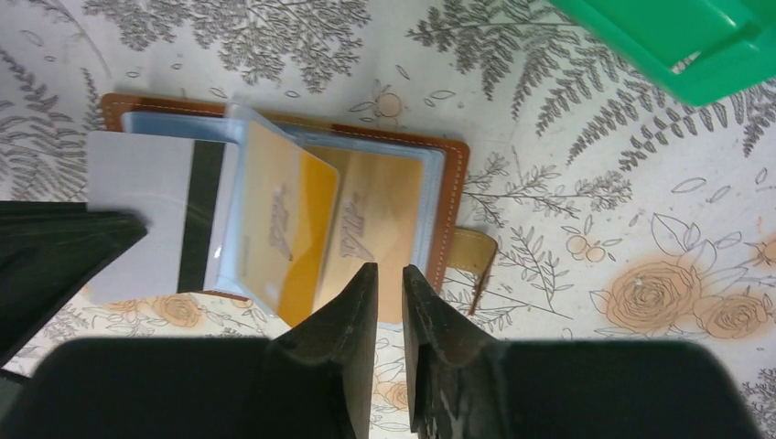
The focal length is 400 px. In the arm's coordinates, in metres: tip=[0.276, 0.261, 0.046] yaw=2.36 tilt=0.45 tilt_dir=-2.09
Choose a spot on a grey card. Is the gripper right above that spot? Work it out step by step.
Grey card: pixel (146, 183)
Where the gripper would land: (398, 237)
Error right in the image ~ -0.101 m
Error up in the image ~ 0.028 m
Image right, in the arm's axes = (cos(yaw), sin(yaw)) = (cos(2.36), sin(2.36)) = (-0.710, 0.704)
Image up, in the arm's axes = (-sin(yaw), cos(yaw)) = (-0.704, -0.710)
Move = error right * image right + error up * image up = -0.101 * (-0.710, 0.704) + 0.028 * (-0.704, -0.710) = (0.052, -0.091) m
New position = tip + move = (0.276, 0.261) + (0.052, -0.091) = (0.328, 0.170) m
Distance to move = sqrt(0.052**2 + (-0.091)**2) = 0.105 m
Lined up (within 0.02 m)? 0.105 >= 0.02, so no
